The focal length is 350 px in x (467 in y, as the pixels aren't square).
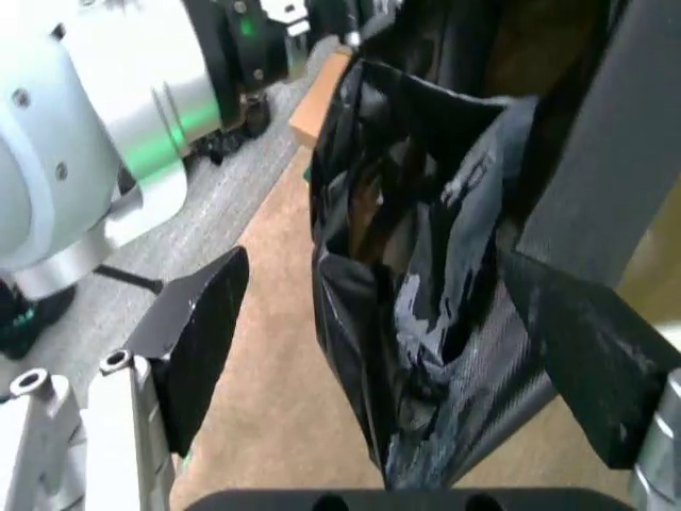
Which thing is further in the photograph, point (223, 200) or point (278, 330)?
point (223, 200)

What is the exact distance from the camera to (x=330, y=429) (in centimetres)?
55.0

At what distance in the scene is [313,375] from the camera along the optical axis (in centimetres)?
60.7

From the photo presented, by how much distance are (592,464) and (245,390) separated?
21.56 inches

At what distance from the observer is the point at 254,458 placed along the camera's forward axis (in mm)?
597

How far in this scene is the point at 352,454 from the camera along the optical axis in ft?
1.691

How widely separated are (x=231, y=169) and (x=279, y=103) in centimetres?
20.3

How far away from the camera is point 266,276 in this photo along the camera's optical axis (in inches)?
30.15

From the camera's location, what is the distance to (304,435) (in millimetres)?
566

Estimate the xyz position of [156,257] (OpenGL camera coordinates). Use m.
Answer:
(-0.523, 0.003, -1.001)

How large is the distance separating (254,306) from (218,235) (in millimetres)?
251

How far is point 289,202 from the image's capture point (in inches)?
32.51

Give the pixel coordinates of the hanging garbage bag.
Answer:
(426, 319)

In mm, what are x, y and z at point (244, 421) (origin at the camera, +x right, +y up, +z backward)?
(-171, -226, -638)

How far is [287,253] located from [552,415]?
0.528 meters

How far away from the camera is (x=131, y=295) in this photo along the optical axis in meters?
0.973

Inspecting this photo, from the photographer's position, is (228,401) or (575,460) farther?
(228,401)

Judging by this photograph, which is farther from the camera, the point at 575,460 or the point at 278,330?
the point at 278,330
